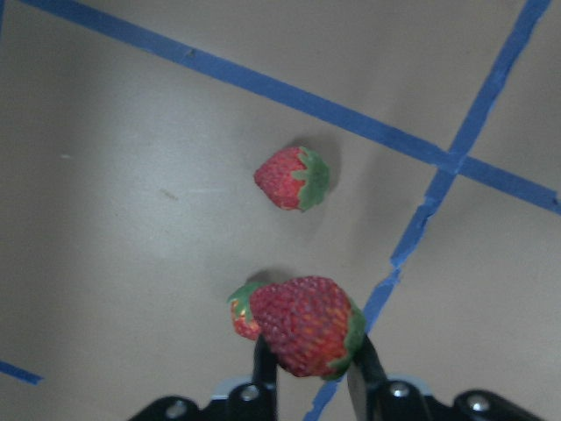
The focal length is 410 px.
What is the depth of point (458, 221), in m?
0.208
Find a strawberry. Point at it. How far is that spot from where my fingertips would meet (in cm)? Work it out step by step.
Where the fingertips would meet: pixel (312, 358), depth ≈ 16.0 cm
Strawberry: pixel (293, 177), depth ≈ 17.9 cm
Forward = object depth - fingertip depth = 17.9 - 16.0 = 1.9 cm
Right of the fingertips ≈ -0.7 cm
Down from the fingertips ≈ -7.3 cm
Total distance = √(forward² + right² + down²) = √(1.9² + (-0.7)² + (-7.3)²) = 7.6 cm
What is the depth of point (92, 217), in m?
0.229
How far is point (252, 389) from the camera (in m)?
0.113
